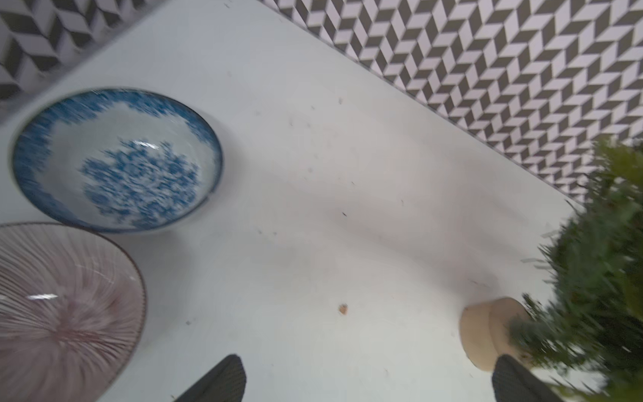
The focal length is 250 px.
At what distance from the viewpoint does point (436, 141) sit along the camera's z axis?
0.483 meters

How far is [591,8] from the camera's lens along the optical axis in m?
0.334

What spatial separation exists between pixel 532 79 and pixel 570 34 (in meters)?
0.071

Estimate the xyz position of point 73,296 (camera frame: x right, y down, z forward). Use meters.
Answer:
(-0.199, 0.072, 0.224)

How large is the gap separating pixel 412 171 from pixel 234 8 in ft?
1.303

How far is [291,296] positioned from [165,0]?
0.441m

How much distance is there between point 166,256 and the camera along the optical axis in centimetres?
25.8

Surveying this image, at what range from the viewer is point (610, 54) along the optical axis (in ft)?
1.158

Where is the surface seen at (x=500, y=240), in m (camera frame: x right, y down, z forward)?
(0.316, 0.065, 0.415)

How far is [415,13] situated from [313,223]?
0.370 metres

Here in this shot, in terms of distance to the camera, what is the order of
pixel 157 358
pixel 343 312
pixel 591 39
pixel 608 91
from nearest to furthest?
pixel 157 358 → pixel 343 312 → pixel 591 39 → pixel 608 91

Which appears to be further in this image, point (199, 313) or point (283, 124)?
point (283, 124)

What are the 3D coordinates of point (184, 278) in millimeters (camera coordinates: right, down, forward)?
(-130, 70, 256)

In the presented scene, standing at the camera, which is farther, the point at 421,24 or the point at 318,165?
the point at 421,24

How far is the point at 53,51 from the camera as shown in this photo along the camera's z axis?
30.9 cm

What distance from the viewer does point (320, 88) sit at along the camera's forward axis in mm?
447

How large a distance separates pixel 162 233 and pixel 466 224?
423mm

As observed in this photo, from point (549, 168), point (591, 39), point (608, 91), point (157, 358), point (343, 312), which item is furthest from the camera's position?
point (549, 168)

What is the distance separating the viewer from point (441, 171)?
1.465 ft

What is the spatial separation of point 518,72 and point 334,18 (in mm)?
337

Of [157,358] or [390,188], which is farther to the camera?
[390,188]

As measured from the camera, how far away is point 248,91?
1.284 feet

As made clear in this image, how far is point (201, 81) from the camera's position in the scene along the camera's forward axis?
371 mm
